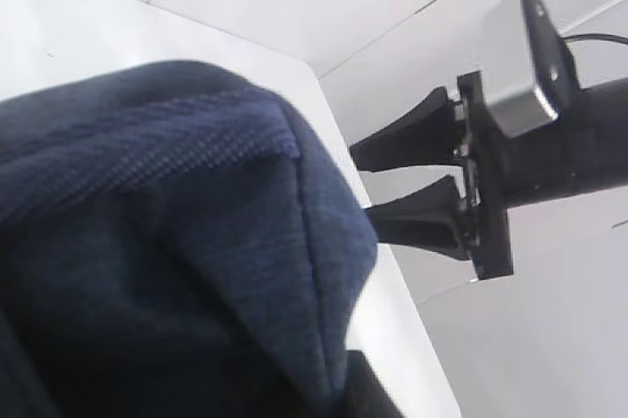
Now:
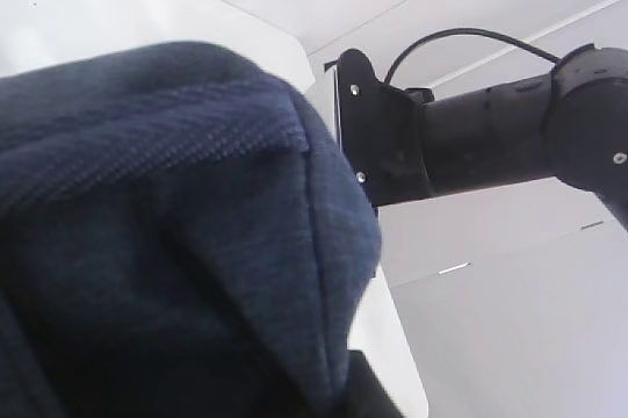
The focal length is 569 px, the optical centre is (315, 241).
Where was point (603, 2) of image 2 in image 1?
[615, 2]
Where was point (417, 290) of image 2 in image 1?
[450, 302]
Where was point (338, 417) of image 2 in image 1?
on the gripper
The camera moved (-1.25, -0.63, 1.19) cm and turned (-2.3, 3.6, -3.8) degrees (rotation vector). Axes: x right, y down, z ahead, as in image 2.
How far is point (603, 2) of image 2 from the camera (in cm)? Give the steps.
In image 1: (615, 2)
Lens distortion: small
Without the rotation = (615, 2) rotated by (2.3, -3.6, 3.8) degrees = (591, 2)
Parallax in x = 591 - 603 = -12 px
Pixels from centre = 591 - 315 = 276 px
Depth = (focal length * move right - pixels from centre * move ahead) / parallax = (569 * (-1.25) - 276 * 1.19) / (-12) = (-711.25 - 328.44) / (-12) = -1039.69 / (-12) = 86.6 cm
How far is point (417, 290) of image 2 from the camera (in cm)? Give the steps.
In image 1: (450, 302)
Lens distortion: small
Without the rotation = (450, 302) rotated by (2.3, -3.6, 3.8) degrees = (409, 286)
Parallax in x = 409 - 417 = -8 px, too small to triangulate
Estimated depth: about 107.3 cm
